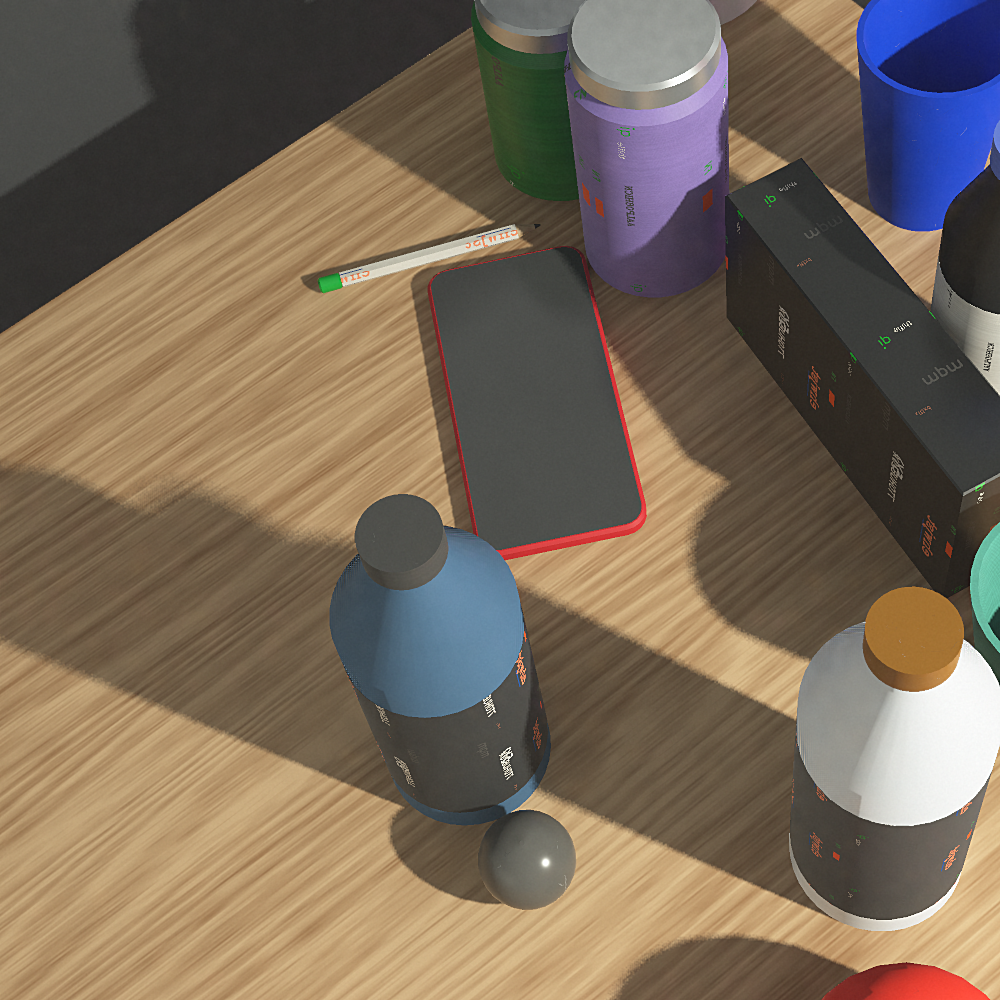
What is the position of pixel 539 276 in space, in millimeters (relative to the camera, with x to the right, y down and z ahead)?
(19, -106, 903)

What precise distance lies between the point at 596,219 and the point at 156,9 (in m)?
0.353

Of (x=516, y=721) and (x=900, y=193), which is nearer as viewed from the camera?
(x=516, y=721)

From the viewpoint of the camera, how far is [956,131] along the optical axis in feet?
2.714

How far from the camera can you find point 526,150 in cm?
90.0

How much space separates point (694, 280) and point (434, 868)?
0.990 feet

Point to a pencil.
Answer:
[423,257]

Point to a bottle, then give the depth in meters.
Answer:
(891, 762), 0.611 meters

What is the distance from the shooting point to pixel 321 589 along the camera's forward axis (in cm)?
84.1

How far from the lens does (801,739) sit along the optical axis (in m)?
0.640

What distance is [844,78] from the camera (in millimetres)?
953

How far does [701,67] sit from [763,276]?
0.095 m

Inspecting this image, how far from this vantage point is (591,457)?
0.850 meters

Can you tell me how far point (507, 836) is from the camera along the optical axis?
2.410 ft

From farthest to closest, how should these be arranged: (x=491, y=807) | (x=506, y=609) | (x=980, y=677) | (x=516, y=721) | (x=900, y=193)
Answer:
1. (x=900, y=193)
2. (x=491, y=807)
3. (x=516, y=721)
4. (x=506, y=609)
5. (x=980, y=677)

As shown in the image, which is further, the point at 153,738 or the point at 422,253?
the point at 422,253

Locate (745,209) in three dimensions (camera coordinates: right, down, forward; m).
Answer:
(0.104, -0.123, 0.805)

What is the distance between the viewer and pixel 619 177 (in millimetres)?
821

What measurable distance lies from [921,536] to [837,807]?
181mm
